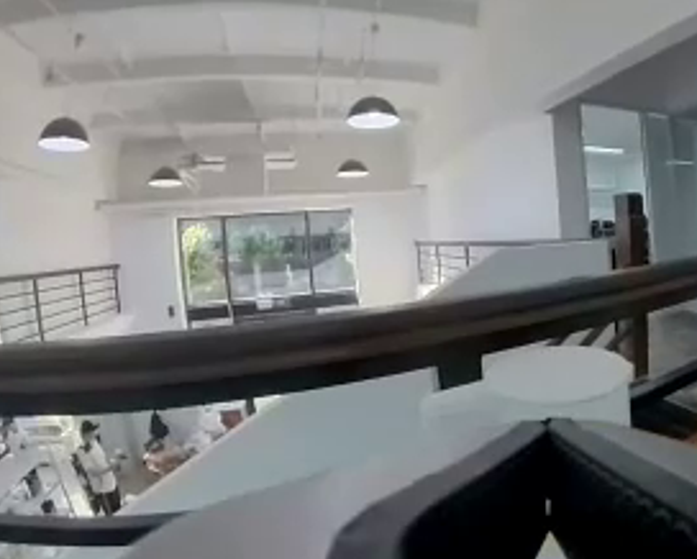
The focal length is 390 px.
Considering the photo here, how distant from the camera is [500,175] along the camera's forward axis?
403.5 cm

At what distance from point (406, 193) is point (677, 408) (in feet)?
15.393

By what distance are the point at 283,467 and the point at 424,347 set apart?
1.871 meters

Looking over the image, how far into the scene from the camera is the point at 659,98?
299.7cm

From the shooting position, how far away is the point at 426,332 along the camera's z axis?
1.569 feet

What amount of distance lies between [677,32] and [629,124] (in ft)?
7.883

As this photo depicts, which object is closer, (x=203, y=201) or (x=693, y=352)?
(x=693, y=352)

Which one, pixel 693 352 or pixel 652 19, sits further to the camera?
pixel 693 352

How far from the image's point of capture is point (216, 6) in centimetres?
375.8

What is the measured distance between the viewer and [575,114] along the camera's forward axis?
299.3 centimetres

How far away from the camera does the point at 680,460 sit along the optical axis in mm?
61

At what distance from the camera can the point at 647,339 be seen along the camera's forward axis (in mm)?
2048

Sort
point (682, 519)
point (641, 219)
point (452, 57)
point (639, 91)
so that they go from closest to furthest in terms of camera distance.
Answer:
point (682, 519)
point (641, 219)
point (639, 91)
point (452, 57)

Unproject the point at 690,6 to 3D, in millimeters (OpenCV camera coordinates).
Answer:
(1598, -1440, 1120)

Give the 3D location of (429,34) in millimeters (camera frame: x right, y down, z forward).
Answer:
(759, -2992, 4201)

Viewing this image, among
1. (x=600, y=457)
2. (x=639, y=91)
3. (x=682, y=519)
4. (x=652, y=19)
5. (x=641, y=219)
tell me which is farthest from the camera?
(x=639, y=91)

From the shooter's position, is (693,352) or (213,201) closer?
(693,352)

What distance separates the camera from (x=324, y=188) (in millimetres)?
6020

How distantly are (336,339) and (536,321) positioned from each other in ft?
0.855

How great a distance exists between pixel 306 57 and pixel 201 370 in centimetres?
548.0

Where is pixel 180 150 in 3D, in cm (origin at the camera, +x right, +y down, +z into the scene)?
(-265.3, -184.6, 613.4)

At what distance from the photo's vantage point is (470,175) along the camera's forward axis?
4.739 m

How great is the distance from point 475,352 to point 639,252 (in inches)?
89.60
